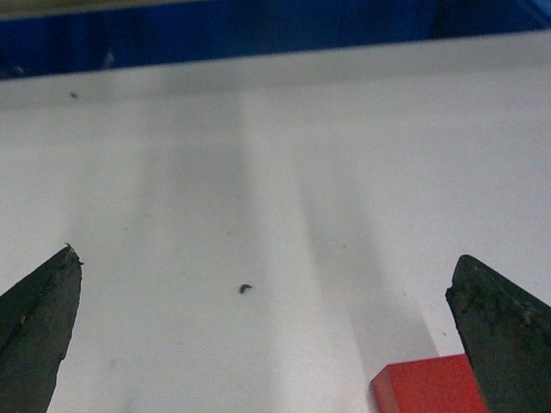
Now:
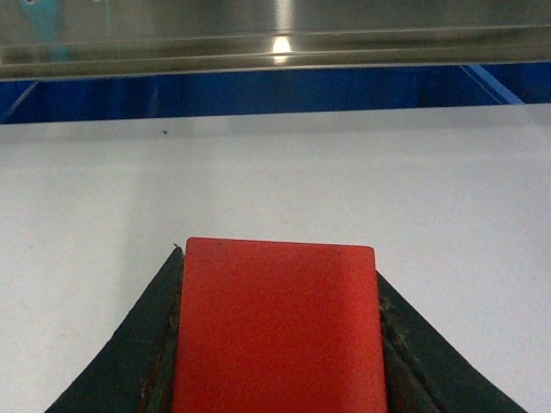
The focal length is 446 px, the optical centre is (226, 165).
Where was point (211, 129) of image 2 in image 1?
[144, 90]
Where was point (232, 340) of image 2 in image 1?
moved
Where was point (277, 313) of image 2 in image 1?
moved
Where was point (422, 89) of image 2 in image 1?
[437, 11]
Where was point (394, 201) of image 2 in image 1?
[398, 191]
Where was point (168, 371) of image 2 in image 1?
on the gripper
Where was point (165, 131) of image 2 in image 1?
[81, 97]
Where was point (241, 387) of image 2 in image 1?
moved
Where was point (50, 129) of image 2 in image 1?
out of view
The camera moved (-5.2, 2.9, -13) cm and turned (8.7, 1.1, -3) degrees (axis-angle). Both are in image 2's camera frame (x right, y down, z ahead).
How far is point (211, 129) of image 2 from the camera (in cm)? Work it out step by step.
In image 1: (144, 90)
Lens distortion: small
Corrected for the turn = (144, 90) rotated by (-8.7, -1.1, 3) degrees = (139, 154)
Shift in x = 139 - 211 = -72 px
Pixels from centre = 139 - 226 = -87 px
Depth = (focal length × move right - pixels from centre × move ahead) / shift = (446 × (-5.2) - (-87) × (-13)) / (-72) = (-2319.2 - 1131) / (-72) = -3450.2 / (-72) = 47.9 cm
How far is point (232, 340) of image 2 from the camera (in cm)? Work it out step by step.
In image 1: it moved, so can't triangulate
Depth ≈ 7.3 cm
